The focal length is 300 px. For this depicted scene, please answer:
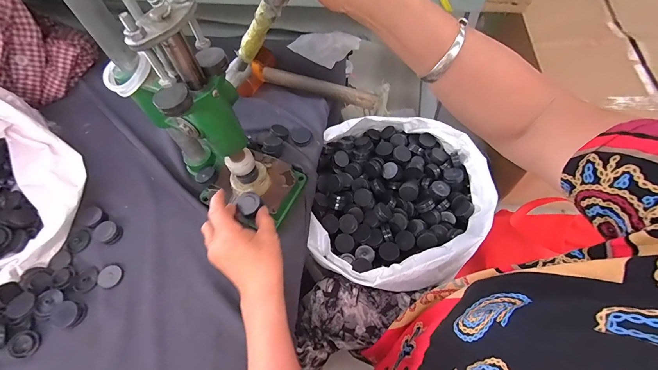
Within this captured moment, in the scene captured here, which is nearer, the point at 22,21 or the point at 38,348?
the point at 38,348

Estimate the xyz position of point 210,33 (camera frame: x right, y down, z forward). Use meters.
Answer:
(-0.278, -0.357, 0.705)

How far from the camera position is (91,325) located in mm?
410

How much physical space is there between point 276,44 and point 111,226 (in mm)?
501

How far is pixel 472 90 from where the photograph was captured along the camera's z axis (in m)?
0.288

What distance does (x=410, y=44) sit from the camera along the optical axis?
26.8 centimetres

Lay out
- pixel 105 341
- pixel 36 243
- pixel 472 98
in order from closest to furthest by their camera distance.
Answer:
pixel 472 98 < pixel 105 341 < pixel 36 243

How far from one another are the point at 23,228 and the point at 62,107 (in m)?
0.324

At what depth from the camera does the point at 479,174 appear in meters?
0.525

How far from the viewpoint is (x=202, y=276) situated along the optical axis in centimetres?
43.2

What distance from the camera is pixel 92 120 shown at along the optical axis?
0.611 metres

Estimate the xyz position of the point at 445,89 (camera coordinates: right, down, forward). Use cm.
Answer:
(11.4, -9.4, 29.5)

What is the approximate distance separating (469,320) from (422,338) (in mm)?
97

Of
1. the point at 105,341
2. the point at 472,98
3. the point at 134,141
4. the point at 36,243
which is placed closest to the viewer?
the point at 472,98

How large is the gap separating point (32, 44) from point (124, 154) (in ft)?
1.031

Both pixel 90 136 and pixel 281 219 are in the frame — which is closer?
pixel 281 219

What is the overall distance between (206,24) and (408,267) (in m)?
0.668

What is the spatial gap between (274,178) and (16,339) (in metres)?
0.402

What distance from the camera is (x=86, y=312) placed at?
418 millimetres

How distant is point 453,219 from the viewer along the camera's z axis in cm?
54.4

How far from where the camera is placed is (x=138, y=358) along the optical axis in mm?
384

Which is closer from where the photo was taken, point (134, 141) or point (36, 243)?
point (36, 243)

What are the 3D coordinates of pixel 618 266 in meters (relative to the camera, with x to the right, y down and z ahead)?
(0.209, 0.059, 0.216)
